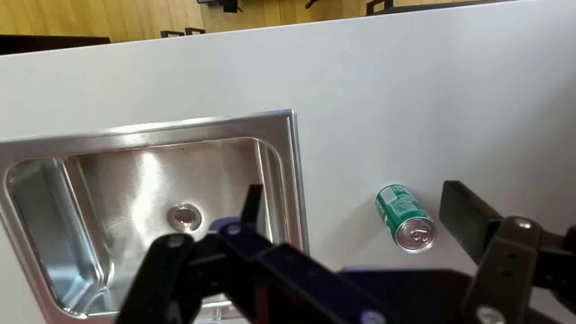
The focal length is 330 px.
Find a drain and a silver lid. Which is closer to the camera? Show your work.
Drain: pixel (185, 216), depth ≈ 62.1 cm
Silver lid: pixel (416, 230), depth ≈ 42.6 cm
Compare the depths: 42.6 < 62.1
Answer: silver lid
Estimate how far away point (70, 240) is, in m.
0.597
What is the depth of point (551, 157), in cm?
49.1
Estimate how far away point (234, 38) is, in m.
0.438
